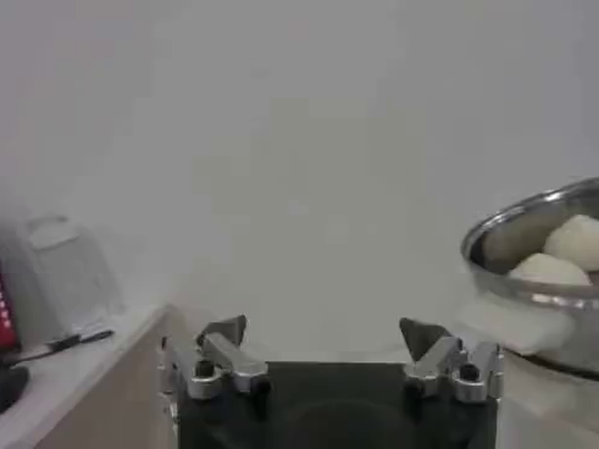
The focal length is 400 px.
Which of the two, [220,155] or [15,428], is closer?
[15,428]

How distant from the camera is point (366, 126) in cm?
63.7

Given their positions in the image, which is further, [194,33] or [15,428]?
[194,33]

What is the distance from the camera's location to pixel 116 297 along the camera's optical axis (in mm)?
728

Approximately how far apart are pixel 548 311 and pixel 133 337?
53.9cm

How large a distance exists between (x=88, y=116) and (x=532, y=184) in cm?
73.1

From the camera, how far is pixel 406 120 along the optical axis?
2.064ft

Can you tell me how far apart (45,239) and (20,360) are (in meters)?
0.191

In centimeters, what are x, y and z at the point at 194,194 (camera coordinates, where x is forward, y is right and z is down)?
(68.2, -17.7, -5.0)

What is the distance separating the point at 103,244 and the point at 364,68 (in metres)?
0.532

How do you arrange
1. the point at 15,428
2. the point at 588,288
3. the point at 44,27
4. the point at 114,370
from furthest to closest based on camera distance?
1. the point at 44,27
2. the point at 114,370
3. the point at 15,428
4. the point at 588,288

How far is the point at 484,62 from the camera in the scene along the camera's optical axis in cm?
59.8

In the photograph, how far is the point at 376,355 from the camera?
70.1 cm

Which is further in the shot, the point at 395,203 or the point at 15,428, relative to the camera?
the point at 395,203

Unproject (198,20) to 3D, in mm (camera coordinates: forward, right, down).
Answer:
(627, -158, -319)

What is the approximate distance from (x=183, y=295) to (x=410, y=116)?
19.34 inches

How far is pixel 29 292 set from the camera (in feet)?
2.424

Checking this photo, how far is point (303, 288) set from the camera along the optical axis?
0.700 m

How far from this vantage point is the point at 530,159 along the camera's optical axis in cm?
62.0

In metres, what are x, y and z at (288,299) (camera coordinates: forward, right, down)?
(0.706, -0.019, 0.131)

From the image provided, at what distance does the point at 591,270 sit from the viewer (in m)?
0.416

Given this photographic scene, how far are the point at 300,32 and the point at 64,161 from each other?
0.450 metres

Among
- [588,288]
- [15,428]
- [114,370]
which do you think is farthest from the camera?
[114,370]
